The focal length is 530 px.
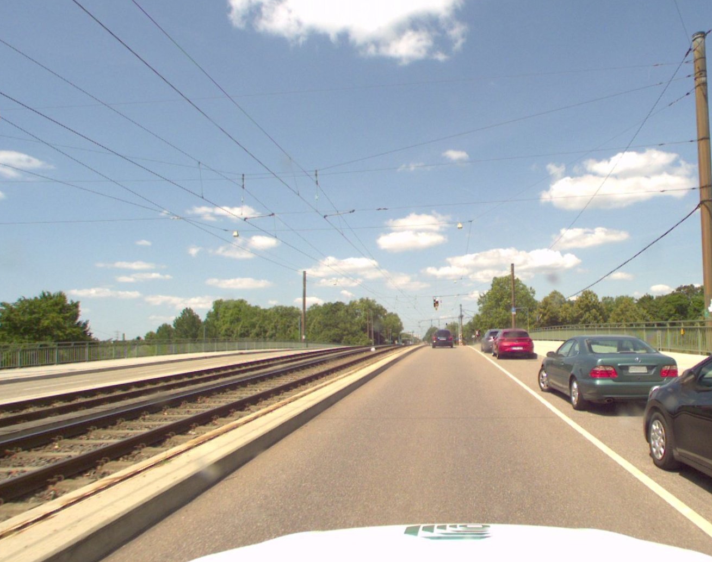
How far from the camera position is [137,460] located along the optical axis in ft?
20.1

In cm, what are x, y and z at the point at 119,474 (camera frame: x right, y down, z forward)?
(-213, 178, 516)

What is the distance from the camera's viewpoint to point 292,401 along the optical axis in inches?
381

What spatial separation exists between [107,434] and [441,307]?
69.9 meters

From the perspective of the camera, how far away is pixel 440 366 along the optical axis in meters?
20.8

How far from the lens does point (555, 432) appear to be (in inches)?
276

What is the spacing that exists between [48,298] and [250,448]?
66.0 m

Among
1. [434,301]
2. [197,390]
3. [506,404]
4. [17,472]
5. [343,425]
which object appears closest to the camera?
[17,472]

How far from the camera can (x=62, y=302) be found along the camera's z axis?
63715 mm

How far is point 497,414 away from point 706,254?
13282 millimetres

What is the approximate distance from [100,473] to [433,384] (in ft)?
31.4

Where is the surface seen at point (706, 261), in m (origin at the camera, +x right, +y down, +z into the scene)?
(12.35, -0.72, 16.92)

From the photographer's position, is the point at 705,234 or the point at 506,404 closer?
the point at 506,404

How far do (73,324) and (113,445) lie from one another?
65.4m

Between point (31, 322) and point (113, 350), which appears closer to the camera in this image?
point (113, 350)

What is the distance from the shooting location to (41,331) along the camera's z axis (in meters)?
59.6

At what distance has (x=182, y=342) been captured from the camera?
43.9m

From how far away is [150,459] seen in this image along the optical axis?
571cm

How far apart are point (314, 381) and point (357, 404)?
396 cm

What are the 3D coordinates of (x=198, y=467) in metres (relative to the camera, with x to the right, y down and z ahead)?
(-1.48, 1.79, 5.29)

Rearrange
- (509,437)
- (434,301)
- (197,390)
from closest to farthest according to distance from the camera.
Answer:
(509,437), (197,390), (434,301)

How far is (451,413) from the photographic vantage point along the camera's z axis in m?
9.07
